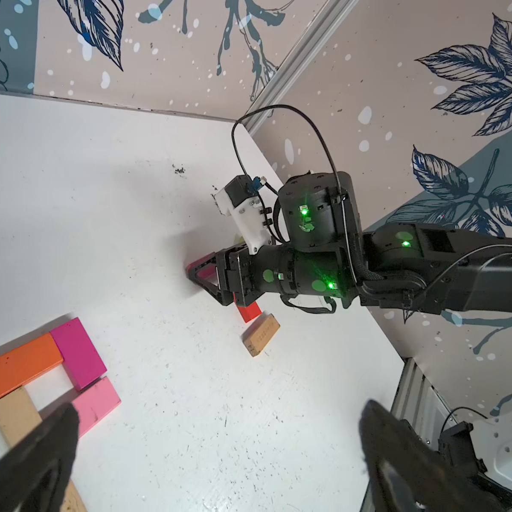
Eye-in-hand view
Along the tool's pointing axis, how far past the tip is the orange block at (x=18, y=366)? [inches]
4.6 inches.
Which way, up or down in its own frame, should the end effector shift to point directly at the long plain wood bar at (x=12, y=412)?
Down.
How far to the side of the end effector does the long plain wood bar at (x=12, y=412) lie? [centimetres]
Left: 16.5 centimetres.
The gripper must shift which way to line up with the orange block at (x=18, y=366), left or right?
Left.
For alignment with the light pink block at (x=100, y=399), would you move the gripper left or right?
Left.
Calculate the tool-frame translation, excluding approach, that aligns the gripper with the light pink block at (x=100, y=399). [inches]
Left: 4.3 inches and down: 5.9 inches.
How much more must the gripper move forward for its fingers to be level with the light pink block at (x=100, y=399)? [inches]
4.7 inches.
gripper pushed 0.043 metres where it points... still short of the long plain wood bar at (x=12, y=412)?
Yes.
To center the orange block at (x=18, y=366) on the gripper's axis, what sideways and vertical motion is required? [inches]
Left: 6.8 inches and down: 4.2 inches.
